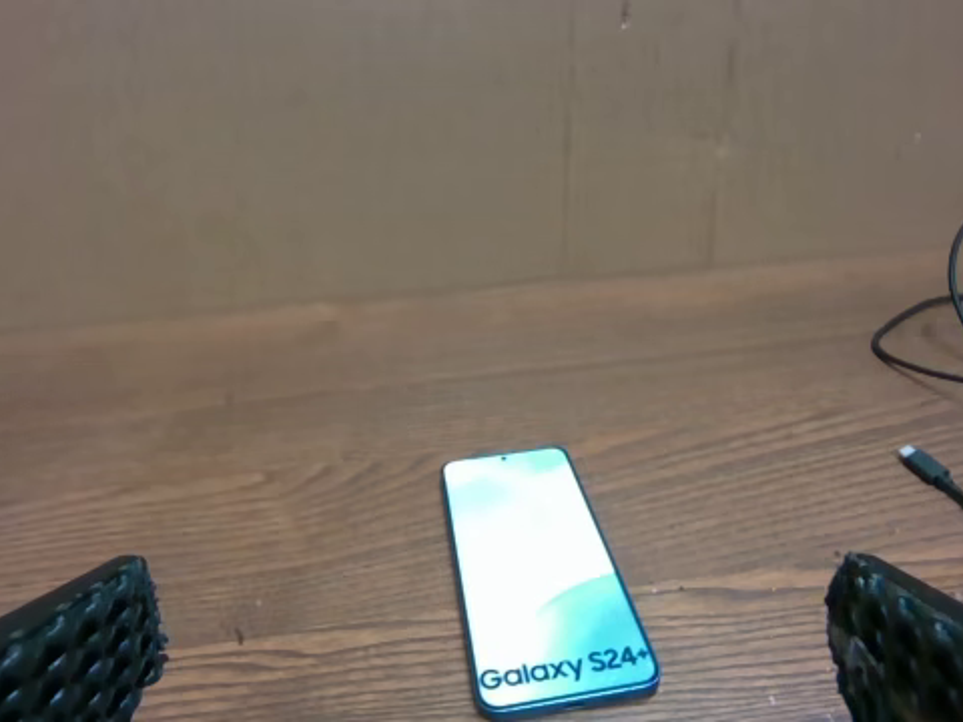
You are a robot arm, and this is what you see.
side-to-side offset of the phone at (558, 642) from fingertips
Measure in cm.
I need to move sideways to line up with the phone at (558, 642), and the move is 3.7cm to the right.
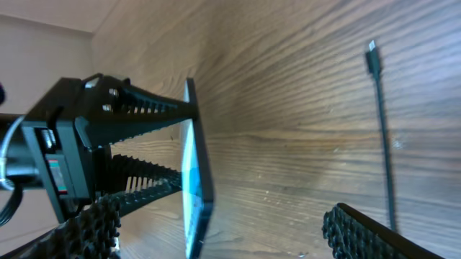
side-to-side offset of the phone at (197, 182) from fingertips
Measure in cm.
I need to move sideways to line up with the phone at (197, 182), and the move is 1.8cm to the left.
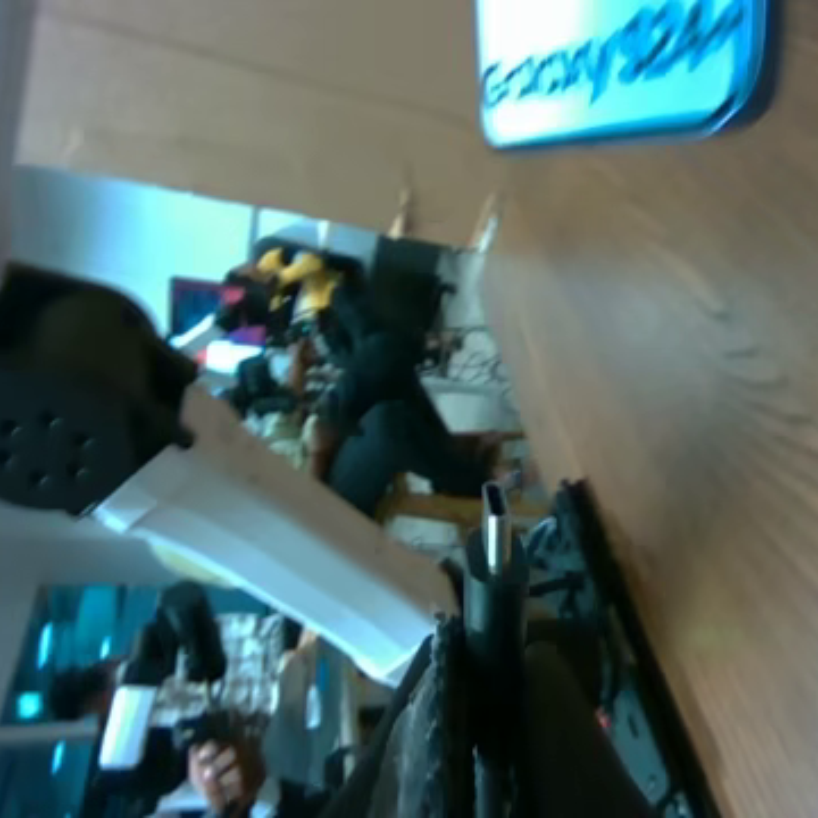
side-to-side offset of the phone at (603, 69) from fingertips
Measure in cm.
I need to move sideways to line up with the phone at (603, 69), and the move is 1.5cm to the right.
